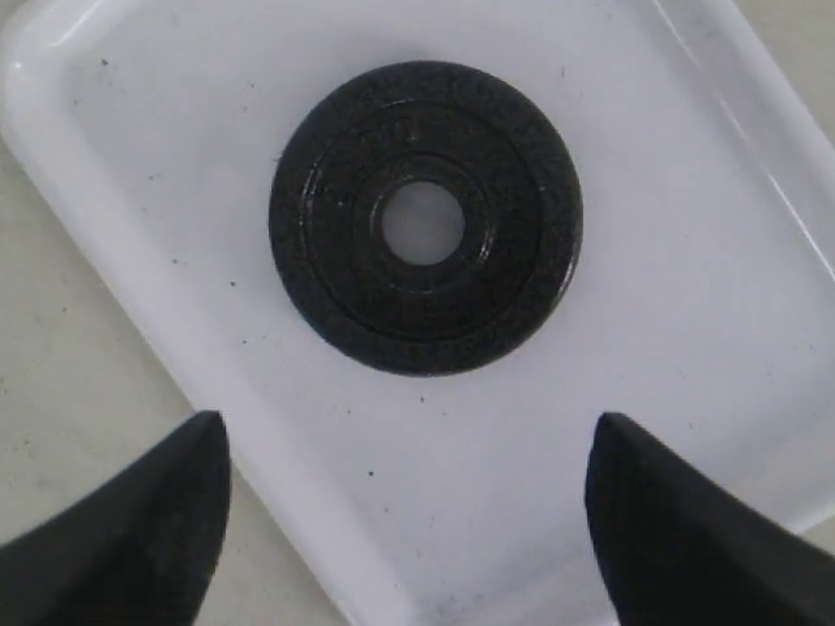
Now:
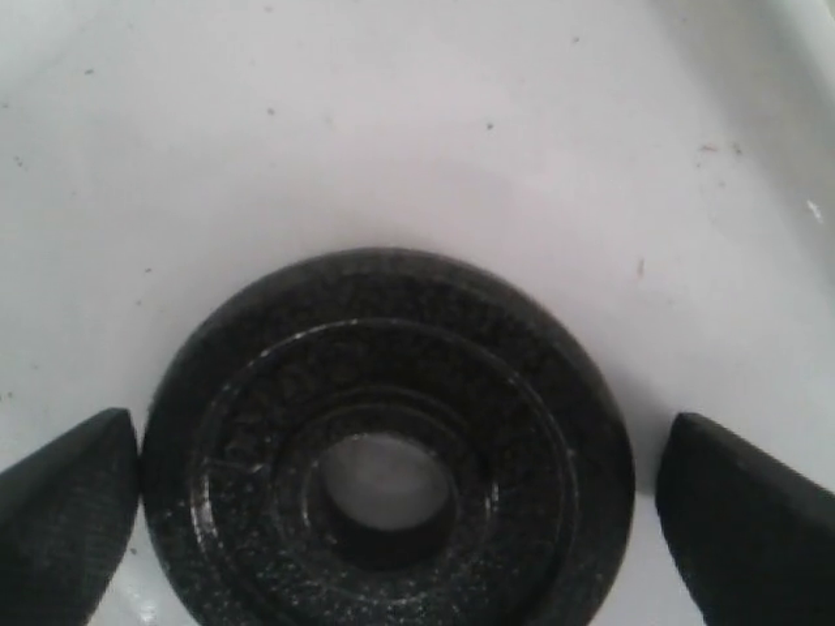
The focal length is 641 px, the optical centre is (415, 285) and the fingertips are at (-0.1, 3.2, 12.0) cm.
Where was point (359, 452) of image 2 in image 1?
[404, 209]
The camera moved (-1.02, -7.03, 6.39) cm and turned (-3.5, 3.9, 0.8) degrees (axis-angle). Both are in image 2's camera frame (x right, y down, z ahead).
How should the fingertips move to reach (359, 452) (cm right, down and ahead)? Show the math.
In image 1: (404, 209)
Lens distortion: small
With the camera's turn undone = (404, 209) rotated by (3.5, -3.9, -0.8) degrees = (359, 169)
Shift in y = 169 − 452 = -283 px
Pixels from centre = 169 − 285 = -116 px
Depth = (focal length × move down − pixels from centre × move ahead) / shift = (641 × (-7.03) − (-116) × 6.39) / (-283) = (-4506.23 − (-741.24)) / (-283) = -3764.99 / (-283) = 13.3 cm
Right of the camera = (x − centre x) × depth / focal length = (359 − 415) × 13.3 / 641 = -1.2 cm
Down from the camera = (y − centre y) × depth / focal length = (452 − 285) × 13.3 / 641 = 3.5 cm
From the fingertips = (right, down, depth) − fingertips = (-1.2, 3.5, 13.3) − (-0.1, 3.2, 12.0) = (-1.1, 0.3, 1.3) cm
If I closed now, would that point be between the fingertips? maybe
